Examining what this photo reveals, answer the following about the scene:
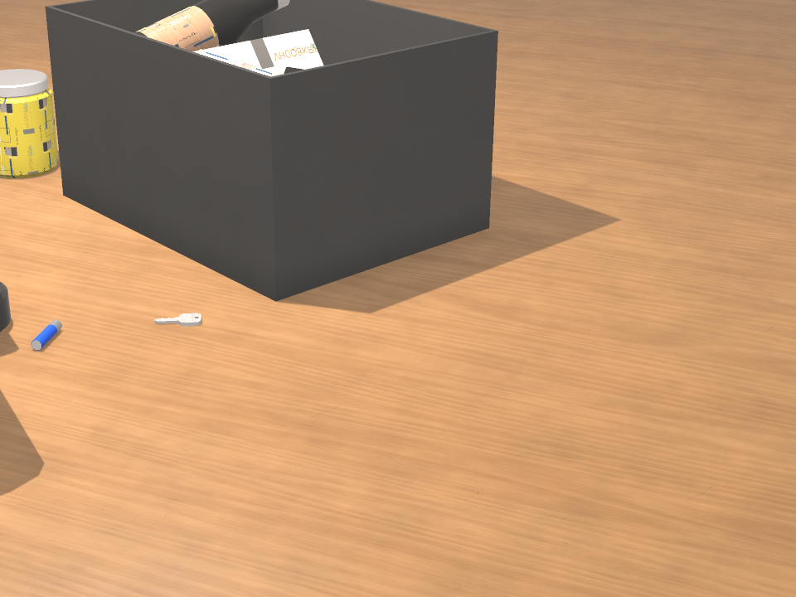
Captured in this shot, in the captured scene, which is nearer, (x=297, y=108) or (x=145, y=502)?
(x=145, y=502)

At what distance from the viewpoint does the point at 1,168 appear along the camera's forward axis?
1.588 metres

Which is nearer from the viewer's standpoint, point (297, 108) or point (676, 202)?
point (297, 108)

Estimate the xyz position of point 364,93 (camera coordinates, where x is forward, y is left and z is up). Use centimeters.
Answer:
(127.5, 3.2, 19.8)

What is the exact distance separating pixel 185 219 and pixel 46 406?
0.332m

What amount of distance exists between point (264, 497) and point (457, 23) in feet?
2.116

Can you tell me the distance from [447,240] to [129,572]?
0.641 metres

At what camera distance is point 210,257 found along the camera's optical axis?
1.345 metres

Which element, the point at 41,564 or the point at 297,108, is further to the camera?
the point at 297,108

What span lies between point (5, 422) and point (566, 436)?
44.8 centimetres

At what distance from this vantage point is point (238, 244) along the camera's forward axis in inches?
51.20

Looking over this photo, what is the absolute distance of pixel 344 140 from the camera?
127.6 centimetres

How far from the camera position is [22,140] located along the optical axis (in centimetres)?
157.4

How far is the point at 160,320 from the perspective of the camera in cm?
123.0

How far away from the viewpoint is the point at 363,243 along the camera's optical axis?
4.390ft

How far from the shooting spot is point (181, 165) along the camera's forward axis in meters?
1.338

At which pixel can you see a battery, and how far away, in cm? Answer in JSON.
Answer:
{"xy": [46, 335], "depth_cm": 118.5}

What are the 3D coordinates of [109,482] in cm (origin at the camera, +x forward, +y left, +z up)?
(98.0, 21.3, -13.7)
